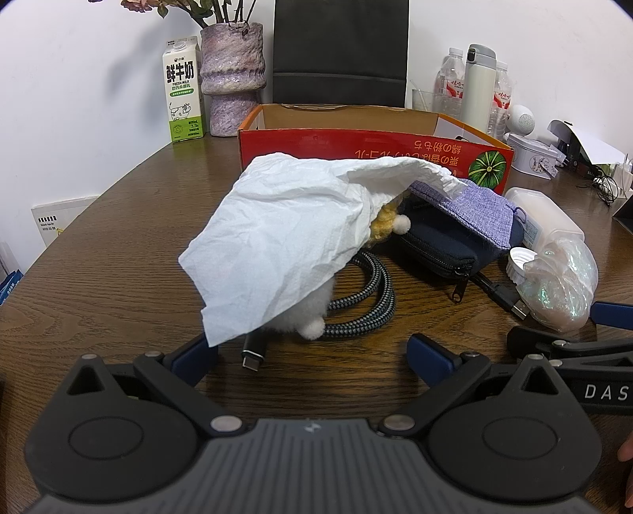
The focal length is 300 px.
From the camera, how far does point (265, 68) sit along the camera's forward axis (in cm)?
51.8

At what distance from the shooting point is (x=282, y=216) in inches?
4.54

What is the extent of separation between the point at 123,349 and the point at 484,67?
2.173ft

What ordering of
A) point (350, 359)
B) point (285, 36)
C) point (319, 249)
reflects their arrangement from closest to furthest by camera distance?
point (319, 249) < point (350, 359) < point (285, 36)

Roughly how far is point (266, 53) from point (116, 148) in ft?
1.573

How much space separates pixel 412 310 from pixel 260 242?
0.113 m

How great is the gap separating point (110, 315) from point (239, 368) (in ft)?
0.356

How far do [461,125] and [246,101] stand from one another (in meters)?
0.397

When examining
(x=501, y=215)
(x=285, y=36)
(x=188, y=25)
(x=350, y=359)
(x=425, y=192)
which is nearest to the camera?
(x=350, y=359)

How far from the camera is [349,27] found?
0.409 meters

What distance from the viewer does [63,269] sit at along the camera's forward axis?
208 millimetres

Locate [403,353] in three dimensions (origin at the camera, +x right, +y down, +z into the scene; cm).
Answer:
(4.9, 4.9, 15.3)

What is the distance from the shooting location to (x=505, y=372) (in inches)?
3.05

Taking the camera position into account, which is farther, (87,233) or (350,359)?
(87,233)

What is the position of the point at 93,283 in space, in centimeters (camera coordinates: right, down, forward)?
(-18.3, 1.5, 19.5)

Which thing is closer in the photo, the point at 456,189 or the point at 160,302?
the point at 456,189

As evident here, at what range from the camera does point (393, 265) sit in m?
0.213

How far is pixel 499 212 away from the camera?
0.202 m

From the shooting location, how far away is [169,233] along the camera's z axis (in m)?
0.251

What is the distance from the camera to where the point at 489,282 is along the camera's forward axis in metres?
0.189

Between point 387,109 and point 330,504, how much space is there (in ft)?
1.745

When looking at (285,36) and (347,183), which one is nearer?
(347,183)

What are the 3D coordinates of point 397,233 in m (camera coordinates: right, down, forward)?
(0.056, -0.021, 0.194)
